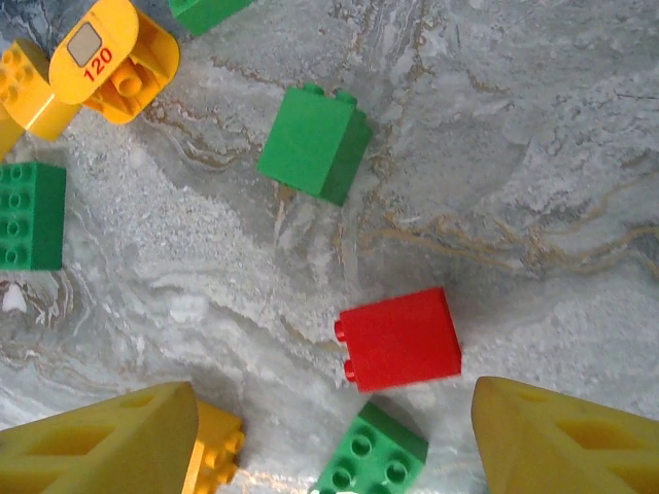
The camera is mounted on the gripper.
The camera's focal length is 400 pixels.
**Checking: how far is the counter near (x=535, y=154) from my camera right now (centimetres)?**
That's 16.5 cm.

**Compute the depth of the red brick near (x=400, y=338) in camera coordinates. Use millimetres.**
I'd say 146 mm.

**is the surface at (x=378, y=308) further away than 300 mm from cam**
No.

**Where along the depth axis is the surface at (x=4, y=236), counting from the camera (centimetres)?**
The camera is 23.6 cm from the surface at (x=4, y=236).

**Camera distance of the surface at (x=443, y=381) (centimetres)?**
I'd estimate 17.1 cm.

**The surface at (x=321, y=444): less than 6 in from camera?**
No.

